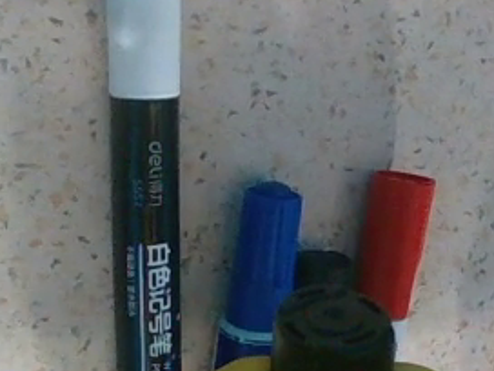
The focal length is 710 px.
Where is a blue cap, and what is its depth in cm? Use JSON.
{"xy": [260, 273], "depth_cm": 16.7}
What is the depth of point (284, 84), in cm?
17.7
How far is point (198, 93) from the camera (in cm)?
16.6
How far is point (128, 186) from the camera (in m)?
0.148
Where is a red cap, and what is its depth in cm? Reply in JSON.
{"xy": [389, 240], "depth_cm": 18.8}
